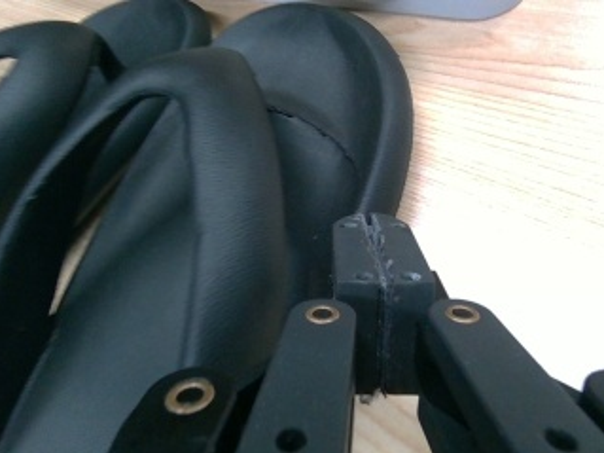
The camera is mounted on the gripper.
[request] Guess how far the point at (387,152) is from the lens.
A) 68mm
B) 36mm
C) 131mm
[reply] C
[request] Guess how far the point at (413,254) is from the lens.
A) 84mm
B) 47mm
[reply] A
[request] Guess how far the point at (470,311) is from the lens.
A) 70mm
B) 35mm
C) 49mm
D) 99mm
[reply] A
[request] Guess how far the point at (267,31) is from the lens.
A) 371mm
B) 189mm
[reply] B
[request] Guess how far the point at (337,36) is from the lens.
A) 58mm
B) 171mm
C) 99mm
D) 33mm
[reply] B
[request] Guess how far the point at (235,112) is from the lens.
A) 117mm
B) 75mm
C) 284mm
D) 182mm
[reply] A
